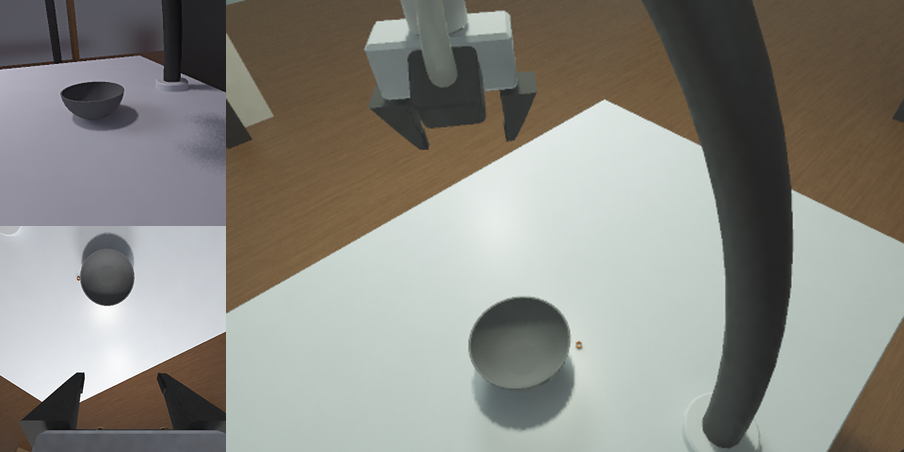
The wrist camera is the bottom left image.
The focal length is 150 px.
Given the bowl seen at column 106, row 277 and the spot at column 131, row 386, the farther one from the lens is the spot at column 131, row 386.
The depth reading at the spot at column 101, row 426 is two hundred twenty-three centimetres.
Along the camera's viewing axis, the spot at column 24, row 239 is thirty-seven centimetres out.
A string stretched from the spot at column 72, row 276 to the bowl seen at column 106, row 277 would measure ten centimetres.
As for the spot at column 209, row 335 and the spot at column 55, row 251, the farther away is the spot at column 209, row 335.
